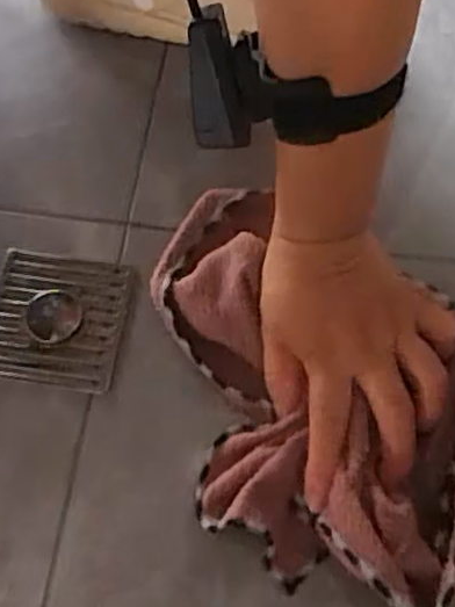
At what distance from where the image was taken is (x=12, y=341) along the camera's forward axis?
1.454 ft

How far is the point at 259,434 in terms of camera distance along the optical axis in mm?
412

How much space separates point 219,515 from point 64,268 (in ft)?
0.577

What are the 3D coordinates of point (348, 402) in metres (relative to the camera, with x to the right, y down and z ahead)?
(0.062, 0.050, 0.399)

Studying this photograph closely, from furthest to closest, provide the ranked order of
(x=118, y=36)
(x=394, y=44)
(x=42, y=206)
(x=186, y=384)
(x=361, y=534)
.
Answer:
(x=118, y=36) > (x=42, y=206) > (x=186, y=384) > (x=361, y=534) > (x=394, y=44)

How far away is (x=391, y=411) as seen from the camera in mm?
395

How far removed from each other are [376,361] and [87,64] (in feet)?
0.991

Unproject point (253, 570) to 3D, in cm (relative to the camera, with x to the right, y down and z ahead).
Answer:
(1.3, 13.2, 39.7)

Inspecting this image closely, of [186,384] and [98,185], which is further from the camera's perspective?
[98,185]

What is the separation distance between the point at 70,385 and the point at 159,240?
10.4 centimetres

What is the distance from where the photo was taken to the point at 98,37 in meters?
0.538

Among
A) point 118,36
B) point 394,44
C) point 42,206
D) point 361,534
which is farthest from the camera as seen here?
point 118,36

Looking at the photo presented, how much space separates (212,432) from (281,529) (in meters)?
0.061

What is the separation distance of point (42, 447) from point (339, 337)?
172 millimetres

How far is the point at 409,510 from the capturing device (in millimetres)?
382

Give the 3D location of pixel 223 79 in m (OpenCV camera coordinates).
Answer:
(-0.002, -0.111, 0.367)

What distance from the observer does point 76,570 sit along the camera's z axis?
400 mm

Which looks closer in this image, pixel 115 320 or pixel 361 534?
pixel 361 534

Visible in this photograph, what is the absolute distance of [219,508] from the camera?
393 millimetres

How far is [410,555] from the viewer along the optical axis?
37.6cm

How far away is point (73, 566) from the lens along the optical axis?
400mm

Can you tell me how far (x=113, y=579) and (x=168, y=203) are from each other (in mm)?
219

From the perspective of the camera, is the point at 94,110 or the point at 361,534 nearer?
the point at 361,534
